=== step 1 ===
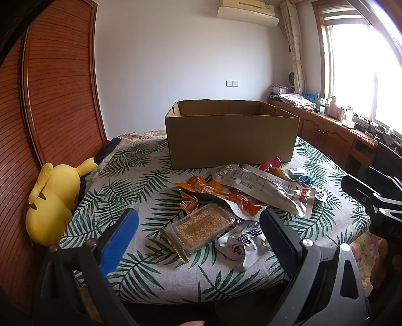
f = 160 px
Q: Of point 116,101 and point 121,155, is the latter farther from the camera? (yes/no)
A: No.
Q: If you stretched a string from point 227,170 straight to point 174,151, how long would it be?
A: 12 cm.
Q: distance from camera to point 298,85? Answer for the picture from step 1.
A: 154 cm.
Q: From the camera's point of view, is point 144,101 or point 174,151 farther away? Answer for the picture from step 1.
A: Point 144,101.
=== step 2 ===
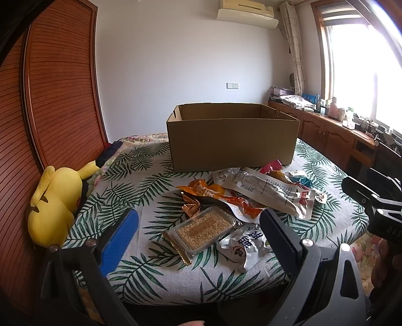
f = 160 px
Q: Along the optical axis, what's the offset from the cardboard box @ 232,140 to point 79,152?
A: 45 cm.
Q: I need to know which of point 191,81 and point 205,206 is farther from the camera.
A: Point 191,81.
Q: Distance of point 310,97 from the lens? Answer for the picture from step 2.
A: 143 cm.
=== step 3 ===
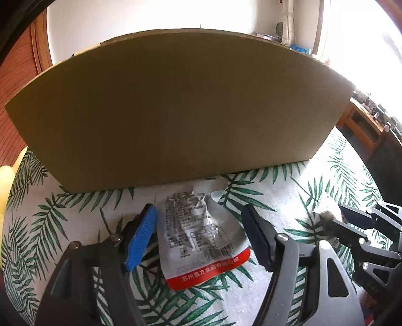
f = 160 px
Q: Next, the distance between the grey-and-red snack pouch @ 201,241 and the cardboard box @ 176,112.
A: 8 cm.
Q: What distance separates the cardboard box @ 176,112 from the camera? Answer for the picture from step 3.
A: 8 cm.
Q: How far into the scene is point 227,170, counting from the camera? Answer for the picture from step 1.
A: 30 cm.
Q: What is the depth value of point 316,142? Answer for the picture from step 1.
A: 122 cm.
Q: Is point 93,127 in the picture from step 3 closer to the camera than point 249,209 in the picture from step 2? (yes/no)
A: Yes.
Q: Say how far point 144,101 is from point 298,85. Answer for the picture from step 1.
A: 210 cm.
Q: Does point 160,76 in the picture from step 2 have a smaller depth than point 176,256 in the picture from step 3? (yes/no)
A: No.
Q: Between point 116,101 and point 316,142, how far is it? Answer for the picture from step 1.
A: 253 cm.
